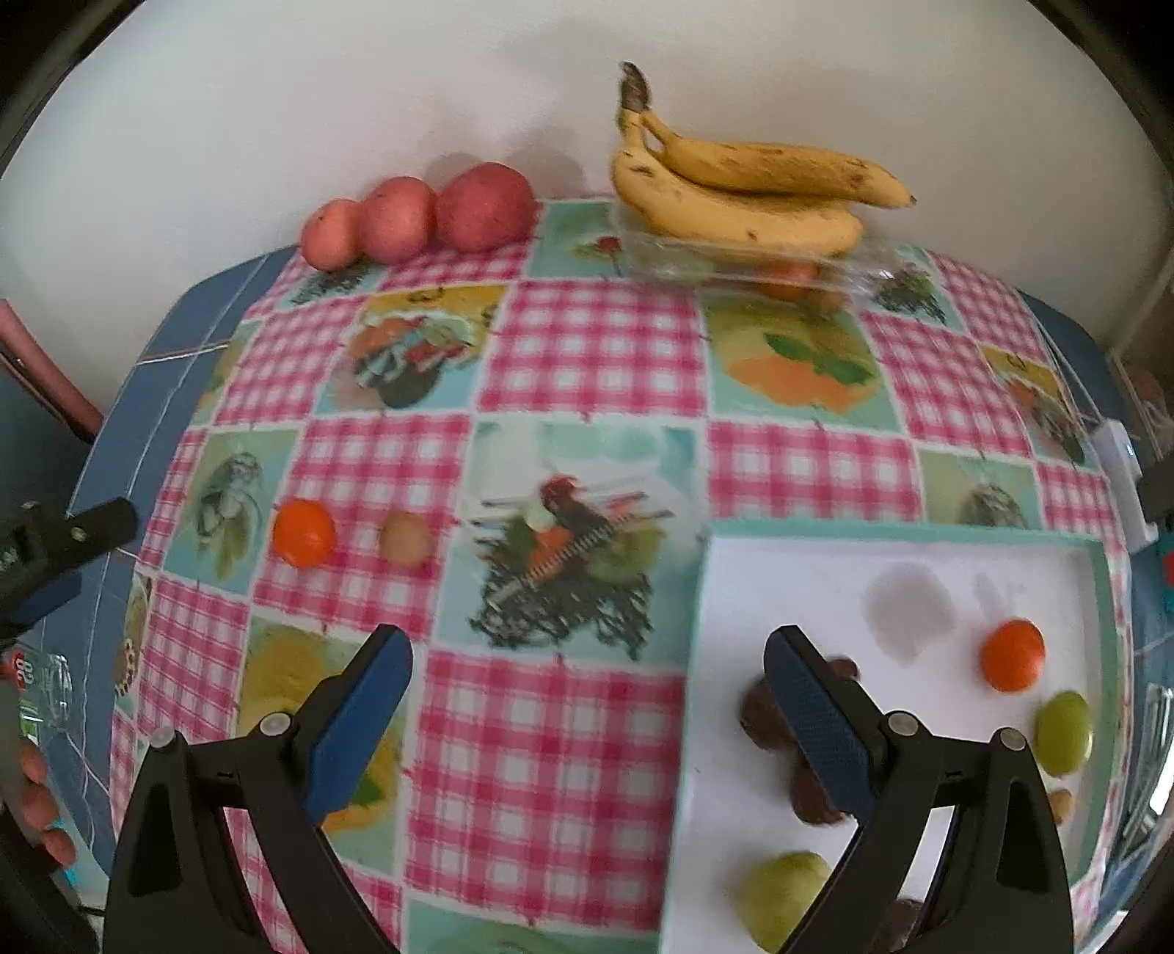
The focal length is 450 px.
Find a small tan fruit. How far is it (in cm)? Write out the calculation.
Pixel: (406, 539)
Edges: (406, 511), (406, 569)
Size in the image = 569 - 511 = 58 px
Actual size ~ 2.6 cm
Depth = focal length * actual size / size in the image = 450 * 2.6 / 58 = 20.2 cm
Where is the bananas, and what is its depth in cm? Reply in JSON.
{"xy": [738, 204], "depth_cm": 21.4}
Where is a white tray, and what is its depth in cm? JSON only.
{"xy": [771, 573], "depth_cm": 18.6}
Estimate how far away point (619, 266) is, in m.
0.29
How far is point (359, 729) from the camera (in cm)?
7.7
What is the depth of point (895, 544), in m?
0.18
